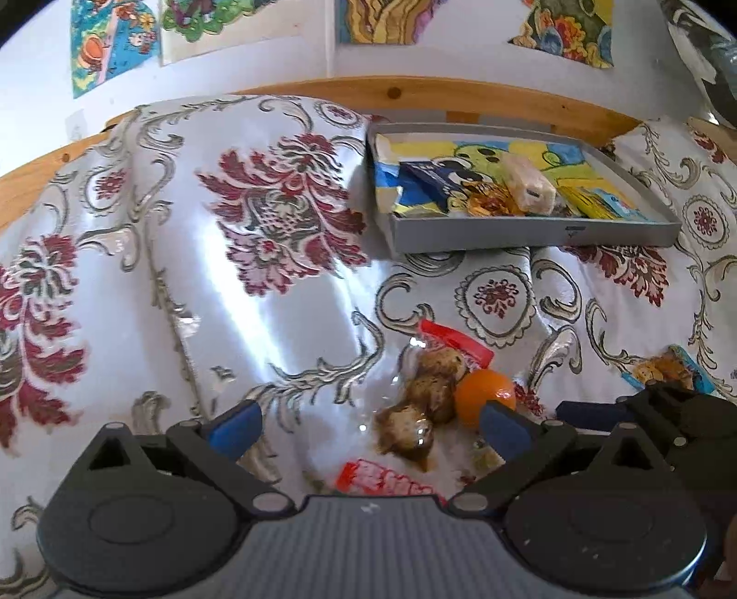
Q1. Depth to pixel (508,263), please.
(A) 0.071 metres
(B) 0.140 metres
(C) 0.275 metres
(D) 0.036 metres
A1. (C) 0.275 metres

Q2. Depth to pixel (568,357), please.
(A) 0.228 metres
(B) 0.353 metres
A2. (A) 0.228 metres

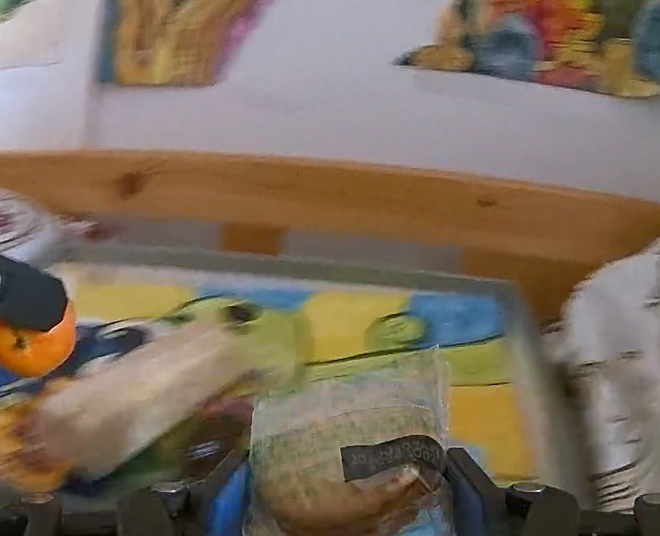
Q3. Depth to pixel (313,338), please.
(A) 1.160 metres
(B) 0.553 metres
(C) 0.381 metres
(D) 0.801 metres
A3. (C) 0.381 metres

Q4. Depth to pixel (290,220), please.
(A) 0.324 metres
(B) 0.459 metres
A4. (B) 0.459 metres

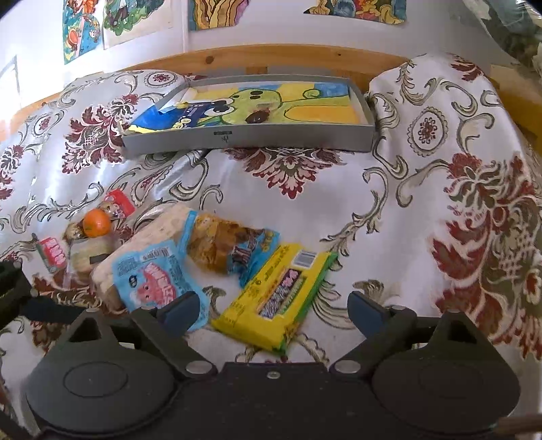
Q5. Depth to pixel (108,117), please.
(A) 0.540 metres
(B) 0.355 metres
(C) 0.820 metres
(D) 0.233 metres
A5. (B) 0.355 metres

Q6. Depth to pixel (293,304), please.
(A) 0.083 metres
(B) 0.019 metres
(C) 0.173 metres
(D) 0.040 metres
A6. (C) 0.173 metres

